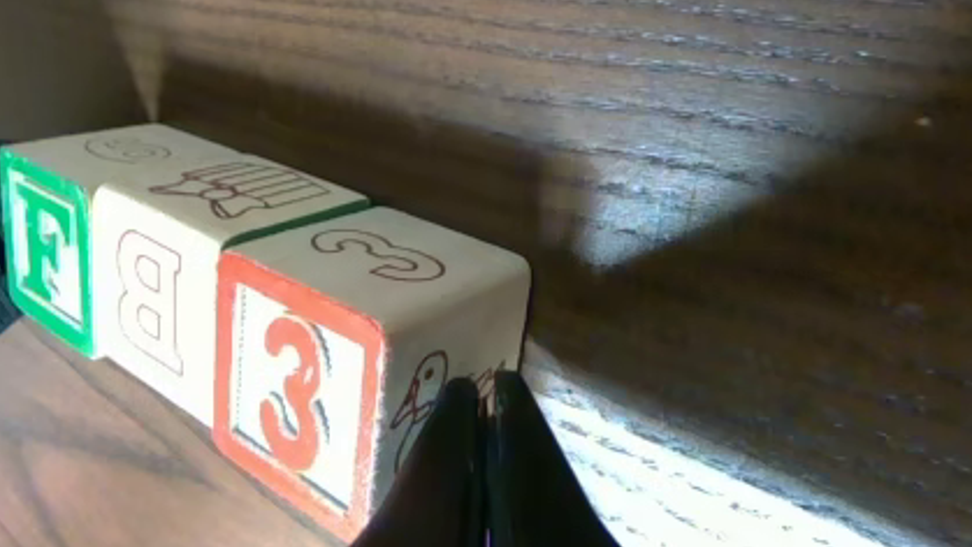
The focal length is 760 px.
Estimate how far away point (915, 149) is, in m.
0.075
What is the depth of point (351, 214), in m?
0.115
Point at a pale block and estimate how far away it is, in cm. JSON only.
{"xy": [372, 302], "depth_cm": 8.6}
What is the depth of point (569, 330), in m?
0.103
